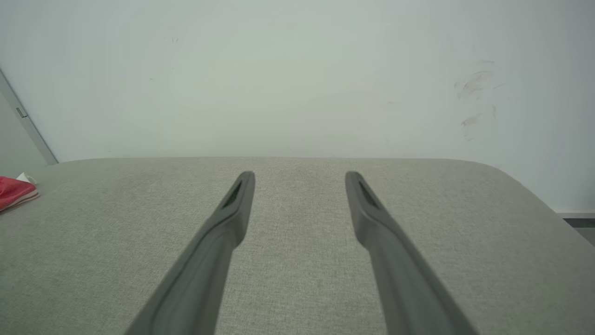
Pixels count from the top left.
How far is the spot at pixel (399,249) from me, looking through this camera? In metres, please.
It's 0.067 metres away.
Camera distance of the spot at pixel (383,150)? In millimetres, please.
The depth is 650 millimetres.
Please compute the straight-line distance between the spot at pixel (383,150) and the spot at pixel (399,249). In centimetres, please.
~62.5 centimetres
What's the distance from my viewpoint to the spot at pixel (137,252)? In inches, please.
It's 11.0 inches away.
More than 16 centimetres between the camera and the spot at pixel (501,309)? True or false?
true
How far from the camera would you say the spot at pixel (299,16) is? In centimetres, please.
About 51.7 centimetres from the camera.
